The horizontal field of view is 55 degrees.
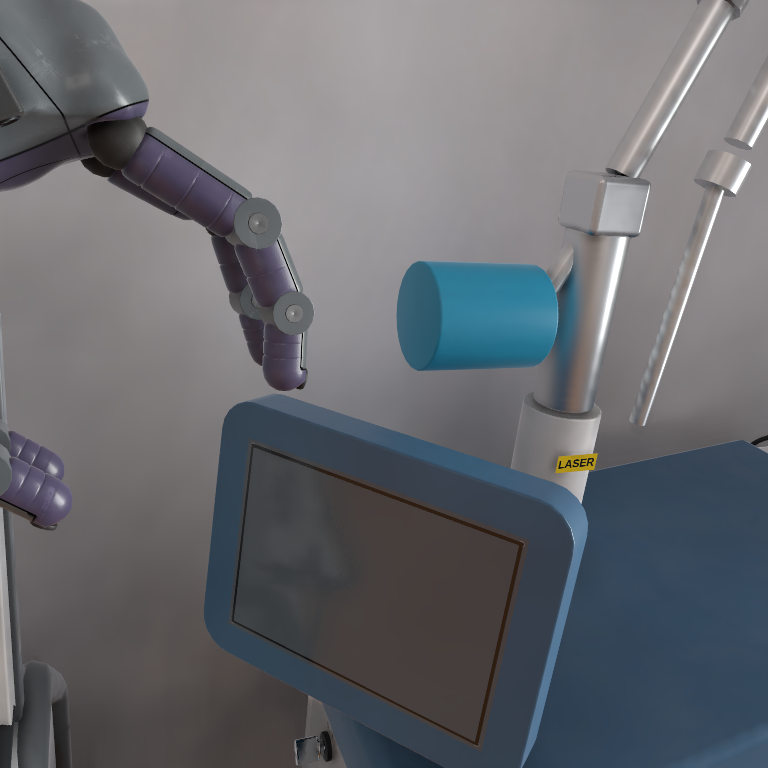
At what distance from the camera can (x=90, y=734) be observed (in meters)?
0.845

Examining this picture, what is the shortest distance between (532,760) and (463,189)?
1.736 feet

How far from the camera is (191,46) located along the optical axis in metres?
0.625

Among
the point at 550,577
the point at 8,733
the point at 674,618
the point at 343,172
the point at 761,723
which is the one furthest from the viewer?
the point at 343,172

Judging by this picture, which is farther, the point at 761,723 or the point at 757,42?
the point at 757,42

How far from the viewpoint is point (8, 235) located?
0.628 m

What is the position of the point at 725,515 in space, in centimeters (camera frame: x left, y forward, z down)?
(-34.9, 74.9, 13.5)

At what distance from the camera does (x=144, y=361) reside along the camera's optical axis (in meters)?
0.709

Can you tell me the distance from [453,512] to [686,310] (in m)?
0.629

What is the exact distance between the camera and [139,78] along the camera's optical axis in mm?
276

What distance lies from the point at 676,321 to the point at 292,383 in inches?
15.00

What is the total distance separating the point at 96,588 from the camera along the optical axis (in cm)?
78.0

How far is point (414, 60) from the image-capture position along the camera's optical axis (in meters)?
0.696

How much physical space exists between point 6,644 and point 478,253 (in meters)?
0.569

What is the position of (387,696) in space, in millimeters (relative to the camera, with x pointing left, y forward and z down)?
(-2, 476, 203)

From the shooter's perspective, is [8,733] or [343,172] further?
[343,172]

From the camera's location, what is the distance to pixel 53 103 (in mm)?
256

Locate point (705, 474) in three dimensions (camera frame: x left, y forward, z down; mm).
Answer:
(-363, 826, 102)

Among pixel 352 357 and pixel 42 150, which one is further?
pixel 352 357

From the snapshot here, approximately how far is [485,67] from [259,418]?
1.468 feet

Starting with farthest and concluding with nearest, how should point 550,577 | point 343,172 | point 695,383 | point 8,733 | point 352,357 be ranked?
1. point 695,383
2. point 352,357
3. point 343,172
4. point 8,733
5. point 550,577

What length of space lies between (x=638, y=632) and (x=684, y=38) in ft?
1.533

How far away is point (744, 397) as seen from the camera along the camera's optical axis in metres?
1.028
